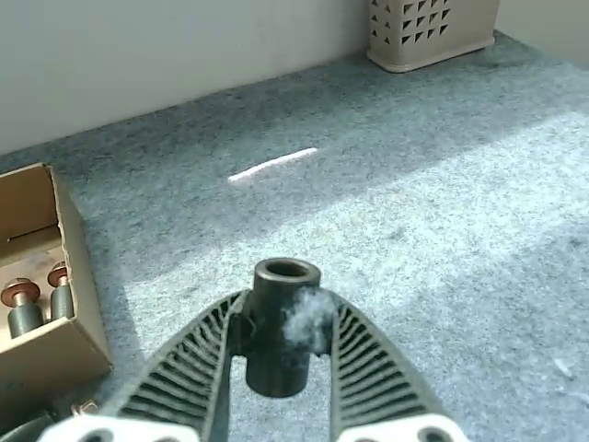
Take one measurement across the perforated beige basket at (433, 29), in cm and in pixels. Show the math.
Real size: about 14.2 cm
Edges: (369, 36), (493, 36)
Apparent size = 493 - 369 = 124 px
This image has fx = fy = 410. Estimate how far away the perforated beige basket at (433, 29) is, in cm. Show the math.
Depth = focal length * real size / apparent size = 410 * 14.2 / 124 = 47.0 cm
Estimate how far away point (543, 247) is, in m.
0.27
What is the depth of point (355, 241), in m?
0.29
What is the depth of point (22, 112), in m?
0.39
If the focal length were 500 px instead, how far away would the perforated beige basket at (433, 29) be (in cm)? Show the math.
Depth = focal length * real size / apparent size = 500 * 14.2 / 124 = 57.3 cm
